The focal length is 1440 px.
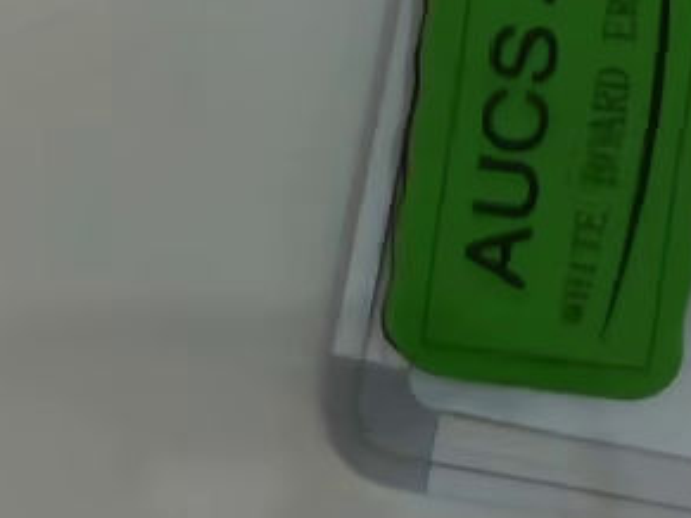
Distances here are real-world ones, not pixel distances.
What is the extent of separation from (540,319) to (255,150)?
7.3cm

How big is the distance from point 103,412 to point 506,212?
0.099m

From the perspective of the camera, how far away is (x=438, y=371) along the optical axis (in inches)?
11.49

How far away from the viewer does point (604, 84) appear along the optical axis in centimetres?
29.3

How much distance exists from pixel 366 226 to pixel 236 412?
5.0 cm

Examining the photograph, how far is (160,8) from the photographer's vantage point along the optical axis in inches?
12.41

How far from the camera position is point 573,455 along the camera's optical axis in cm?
31.5

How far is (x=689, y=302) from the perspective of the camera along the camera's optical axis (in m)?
0.316

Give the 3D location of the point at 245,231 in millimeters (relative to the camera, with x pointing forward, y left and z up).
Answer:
(316, 22, 6)

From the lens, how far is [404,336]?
0.292 metres

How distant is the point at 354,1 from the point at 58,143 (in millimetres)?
73

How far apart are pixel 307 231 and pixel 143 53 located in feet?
0.175

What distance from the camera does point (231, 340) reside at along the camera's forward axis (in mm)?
315

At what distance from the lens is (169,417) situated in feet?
1.035

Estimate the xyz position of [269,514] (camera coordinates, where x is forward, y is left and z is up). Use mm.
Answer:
(315, 17, -56)

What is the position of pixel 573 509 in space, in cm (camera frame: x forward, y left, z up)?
(31.5, -4.9, -5.4)

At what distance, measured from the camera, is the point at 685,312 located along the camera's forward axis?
0.293 metres

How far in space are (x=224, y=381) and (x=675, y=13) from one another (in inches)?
4.80
